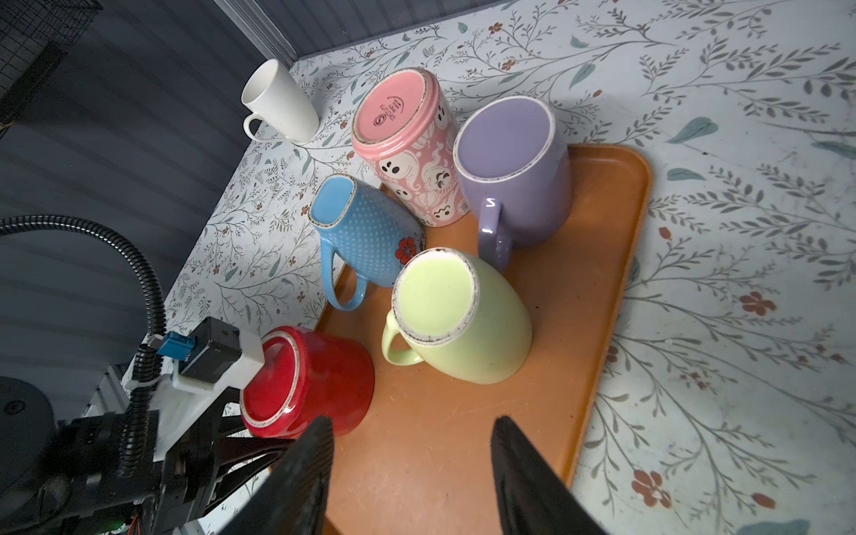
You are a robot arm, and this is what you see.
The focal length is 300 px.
### Before I do anything, I need to know how wide the purple mug located at (512, 164) is.
7.8 centimeters

### How far off is the pale yellow-green mug located at (459, 316) from whoever took this picture?
16.8 centimeters

### how far away is the red mug located at (313, 380) from the orange tray located at (411, 482)
11.3 centimeters

### For this image, determine the depth of the purple mug located at (512, 164).
20.6 centimeters

